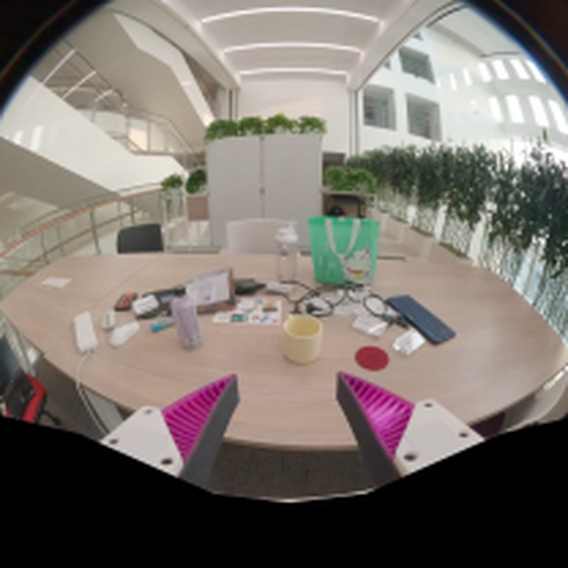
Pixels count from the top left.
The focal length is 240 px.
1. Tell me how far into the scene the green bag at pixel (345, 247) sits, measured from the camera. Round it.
Roughly 0.9 meters.
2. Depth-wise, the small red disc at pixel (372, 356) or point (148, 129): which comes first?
The small red disc at pixel (372, 356).
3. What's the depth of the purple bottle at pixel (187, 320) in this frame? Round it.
Roughly 0.6 meters.
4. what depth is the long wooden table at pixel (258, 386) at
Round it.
Roughly 0.5 meters.
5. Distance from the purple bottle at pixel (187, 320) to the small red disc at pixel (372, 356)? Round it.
Roughly 0.5 meters.
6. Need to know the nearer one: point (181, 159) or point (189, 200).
Point (189, 200).
